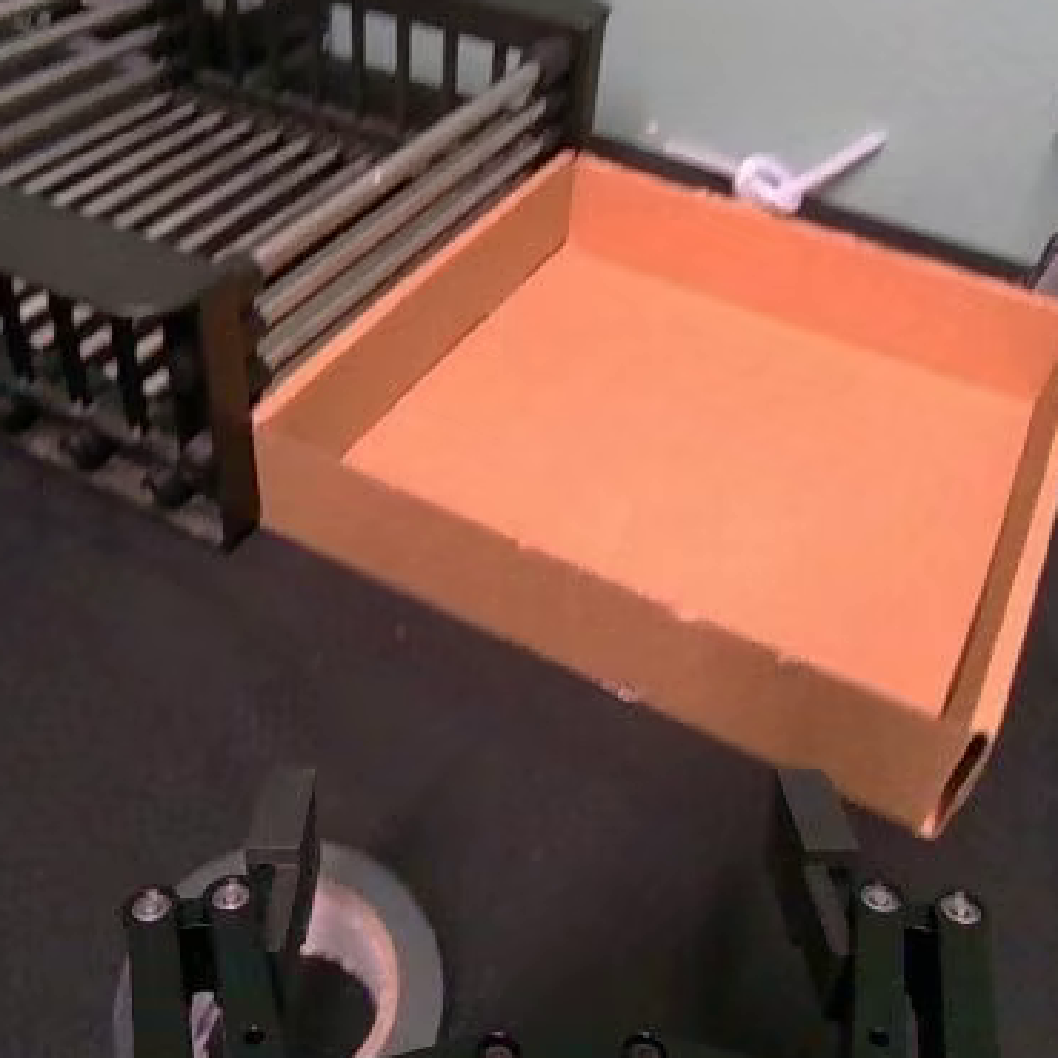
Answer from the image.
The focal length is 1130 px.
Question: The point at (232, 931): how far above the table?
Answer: About 10.0 centimeters.

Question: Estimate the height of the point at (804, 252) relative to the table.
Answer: About 3.0 centimeters.

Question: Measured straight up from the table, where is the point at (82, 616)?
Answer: About 0.0 centimeters.

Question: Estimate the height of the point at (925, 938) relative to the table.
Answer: About 10.3 centimeters.

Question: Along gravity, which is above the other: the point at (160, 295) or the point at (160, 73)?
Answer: The point at (160, 295).

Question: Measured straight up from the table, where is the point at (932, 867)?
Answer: About 0.0 centimeters.

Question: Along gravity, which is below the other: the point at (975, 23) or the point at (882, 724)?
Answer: The point at (882, 724).

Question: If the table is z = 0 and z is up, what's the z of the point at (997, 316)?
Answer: About 2.8 centimeters.

